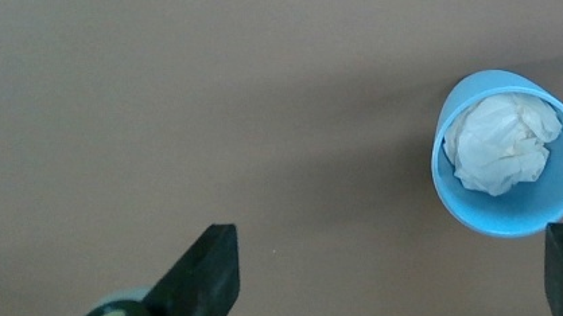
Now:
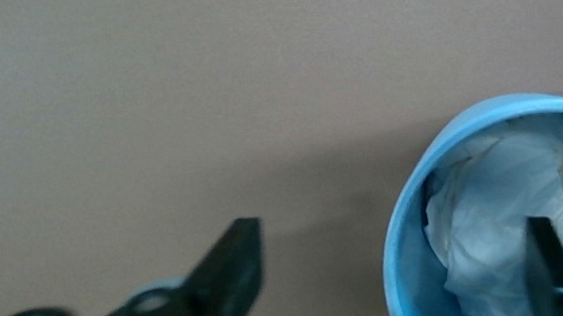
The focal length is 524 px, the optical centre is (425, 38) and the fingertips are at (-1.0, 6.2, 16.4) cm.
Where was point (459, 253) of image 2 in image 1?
[462, 158]
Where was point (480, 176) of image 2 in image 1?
[474, 117]
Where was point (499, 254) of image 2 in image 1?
[483, 159]
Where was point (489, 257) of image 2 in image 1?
[477, 160]
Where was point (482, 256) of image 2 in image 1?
[474, 160]
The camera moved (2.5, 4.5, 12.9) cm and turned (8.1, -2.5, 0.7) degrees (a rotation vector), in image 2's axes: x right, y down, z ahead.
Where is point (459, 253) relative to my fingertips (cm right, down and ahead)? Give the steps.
Match in image 1: (462, 158)
Lens distortion: small
Without the rotation = (462, 158) rotated by (-8.1, 2.5, -0.7) degrees = (489, 239)
Shift in x = 489 − 459 = 30 px
Pixels from centre = 489 − 425 = 64 px
Depth = (focal length × move right − pixels from centre × move ahead) / shift = (524 × 2.5 − 64 × 12.9) / 30 = (1310 − 825.6) / 30 = 484.4 / 30 = 16.1 cm
Right of the camera = (x − centre x) × depth / focal length = (459 − 425) × 16.1 / 524 = 1.0 cm
Down from the camera = (y − centre y) × depth / focal length = (253 − 38) × 16.1 / 524 = 6.6 cm
Offset = (right, down, depth) − fingertips = (1.0, 6.6, 16.1) − (-1.0, 6.2, 16.4) = (2.0, 0.4, -0.3) cm
Between the fingers? maybe
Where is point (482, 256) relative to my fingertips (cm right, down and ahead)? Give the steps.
Match in image 1: (474, 160)
Lens distortion: small
Without the rotation = (474, 160) rotated by (-8.1, 2.5, -0.7) degrees = (502, 241)
Shift in x = 502 − 482 = 20 px
Pixels from centre = 502 − 425 = 77 px
Depth = (focal length × move right − pixels from centre × move ahead) / shift = (524 × 2.5 − 77 × 12.9) / 20 = (1310 − 993.3) / 20 = 316.7 / 20 = 15.8 cm
Right of the camera = (x − centre x) × depth / focal length = (482 − 425) × 15.8 / 524 = 1.7 cm
Down from the camera = (y − centre y) × depth / focal length = (256 − 38) × 15.8 / 524 = 6.6 cm
Offset = (right, down, depth) − fingertips = (1.7, 6.6, 15.8) − (-1.0, 6.2, 16.4) = (2.7, 0.4, -0.6) cm
Between the fingers? maybe
